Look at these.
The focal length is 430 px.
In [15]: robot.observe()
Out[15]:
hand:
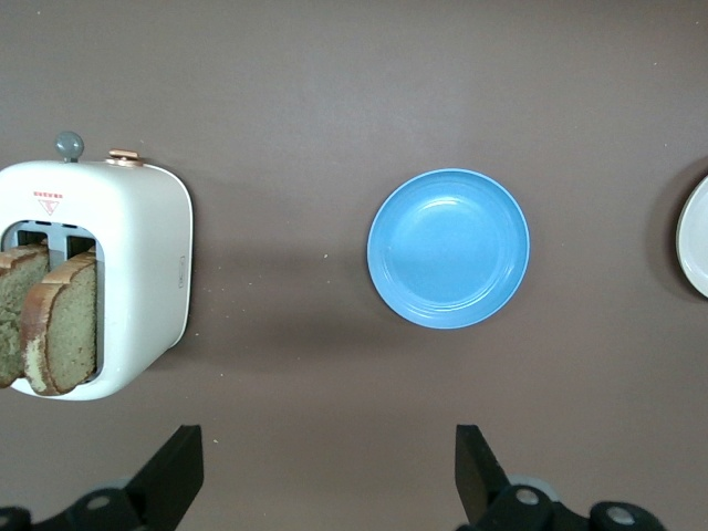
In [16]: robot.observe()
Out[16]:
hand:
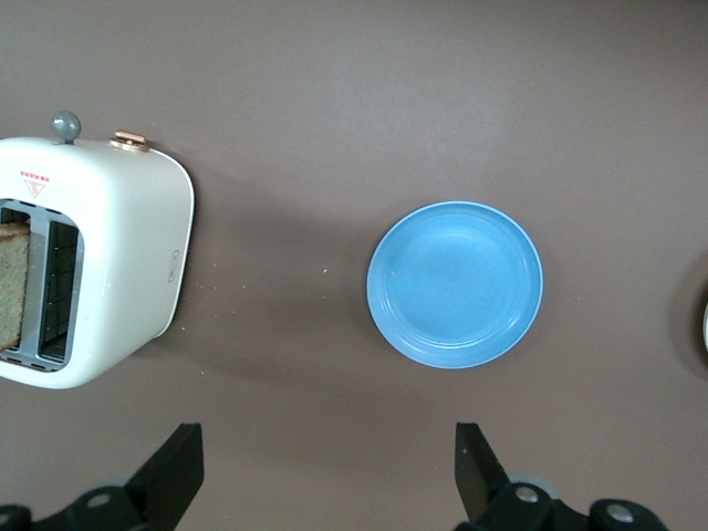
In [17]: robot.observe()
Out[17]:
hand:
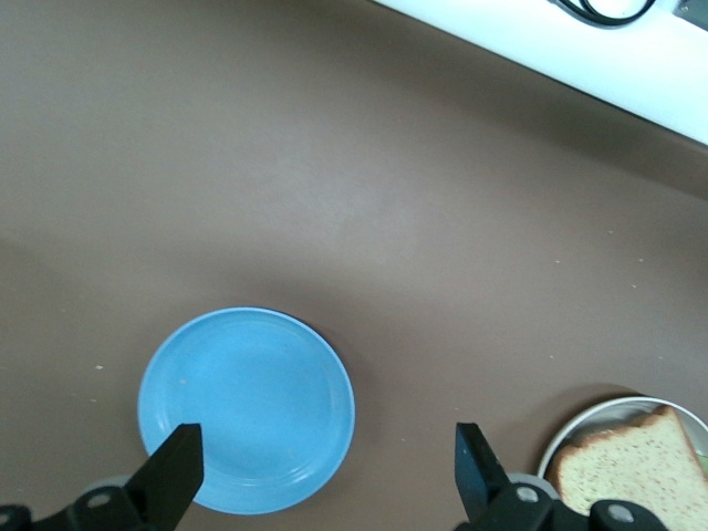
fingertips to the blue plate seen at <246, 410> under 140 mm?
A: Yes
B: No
B
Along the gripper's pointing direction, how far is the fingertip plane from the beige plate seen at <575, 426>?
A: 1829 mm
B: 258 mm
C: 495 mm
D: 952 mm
B
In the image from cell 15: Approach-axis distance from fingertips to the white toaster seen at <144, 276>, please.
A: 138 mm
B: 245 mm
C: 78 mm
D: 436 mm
B
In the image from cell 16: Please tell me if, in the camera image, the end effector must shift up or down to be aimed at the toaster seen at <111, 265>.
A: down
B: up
B
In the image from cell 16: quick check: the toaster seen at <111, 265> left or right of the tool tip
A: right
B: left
B
